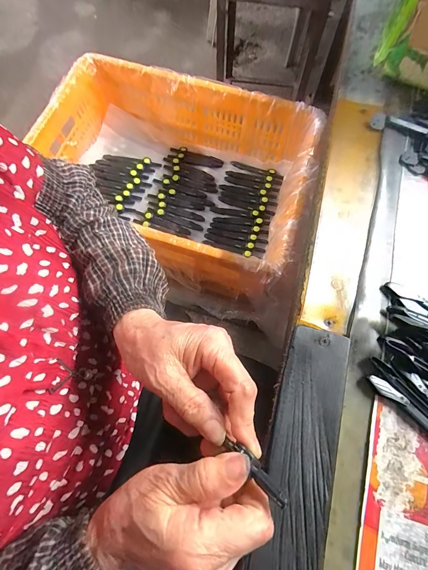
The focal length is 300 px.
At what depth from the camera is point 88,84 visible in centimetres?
63.7

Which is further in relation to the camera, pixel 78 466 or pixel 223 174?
pixel 223 174

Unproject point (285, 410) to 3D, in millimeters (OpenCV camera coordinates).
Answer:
(58, 102, 242)

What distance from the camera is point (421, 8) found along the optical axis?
0.306 m

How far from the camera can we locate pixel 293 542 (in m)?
0.212

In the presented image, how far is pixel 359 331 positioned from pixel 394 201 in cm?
15.1

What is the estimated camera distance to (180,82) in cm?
60.2

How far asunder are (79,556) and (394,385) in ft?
0.840

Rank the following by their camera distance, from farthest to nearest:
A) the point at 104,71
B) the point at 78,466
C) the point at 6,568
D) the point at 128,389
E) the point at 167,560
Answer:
1. the point at 104,71
2. the point at 128,389
3. the point at 78,466
4. the point at 6,568
5. the point at 167,560

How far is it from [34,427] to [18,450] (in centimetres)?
1.8

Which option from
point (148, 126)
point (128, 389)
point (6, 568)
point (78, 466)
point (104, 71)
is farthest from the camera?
point (148, 126)

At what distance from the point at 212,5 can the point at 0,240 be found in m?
1.951

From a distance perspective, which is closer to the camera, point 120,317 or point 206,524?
point 206,524

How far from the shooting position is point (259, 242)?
641 mm

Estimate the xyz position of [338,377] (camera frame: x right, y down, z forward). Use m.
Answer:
(0.104, 0.077, 0.249)

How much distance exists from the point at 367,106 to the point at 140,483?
0.457 m

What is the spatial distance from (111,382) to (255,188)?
53.7cm

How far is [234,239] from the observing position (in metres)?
0.644

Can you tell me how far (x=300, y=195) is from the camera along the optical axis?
0.490 metres

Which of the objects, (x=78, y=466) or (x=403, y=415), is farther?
(x=78, y=466)

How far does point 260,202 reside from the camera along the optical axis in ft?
2.209

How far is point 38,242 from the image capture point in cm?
25.6

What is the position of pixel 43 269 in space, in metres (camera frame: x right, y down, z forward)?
(-0.140, -0.013, 0.244)
